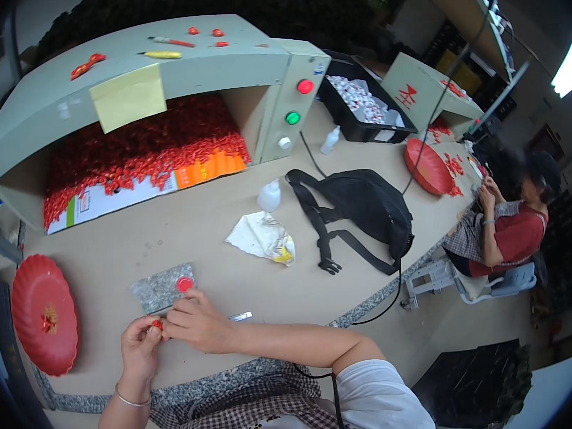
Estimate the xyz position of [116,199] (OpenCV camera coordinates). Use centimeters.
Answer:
(-37.2, -2.8, 37.6)

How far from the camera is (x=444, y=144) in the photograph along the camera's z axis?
1.028m

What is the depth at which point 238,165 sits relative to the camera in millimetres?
486

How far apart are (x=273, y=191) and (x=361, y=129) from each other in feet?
1.311

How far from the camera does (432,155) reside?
2.701ft

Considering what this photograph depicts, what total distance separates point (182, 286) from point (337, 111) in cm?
69.6

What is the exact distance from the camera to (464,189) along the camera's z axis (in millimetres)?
840

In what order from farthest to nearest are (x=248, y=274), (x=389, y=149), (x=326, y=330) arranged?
1. (x=389, y=149)
2. (x=248, y=274)
3. (x=326, y=330)

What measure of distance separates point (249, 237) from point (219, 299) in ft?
0.444

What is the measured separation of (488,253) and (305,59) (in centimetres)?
103.7

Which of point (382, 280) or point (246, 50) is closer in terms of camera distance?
point (246, 50)

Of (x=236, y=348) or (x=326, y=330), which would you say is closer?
(x=236, y=348)

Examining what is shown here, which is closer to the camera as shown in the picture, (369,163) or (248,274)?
(248,274)

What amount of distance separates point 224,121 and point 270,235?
1.058 feet

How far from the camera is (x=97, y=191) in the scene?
36.1cm

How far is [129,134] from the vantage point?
1.408 ft

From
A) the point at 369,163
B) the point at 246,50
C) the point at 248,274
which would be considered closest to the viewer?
the point at 246,50

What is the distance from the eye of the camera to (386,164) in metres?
0.667

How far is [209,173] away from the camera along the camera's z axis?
1.512ft

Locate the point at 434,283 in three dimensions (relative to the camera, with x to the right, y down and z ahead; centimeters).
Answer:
(91.9, 44.4, 109.8)

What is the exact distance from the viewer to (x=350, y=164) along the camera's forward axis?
61.1cm

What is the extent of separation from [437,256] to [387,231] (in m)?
0.940

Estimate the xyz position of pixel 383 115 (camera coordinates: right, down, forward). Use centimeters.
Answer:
(43.0, -43.1, 83.0)
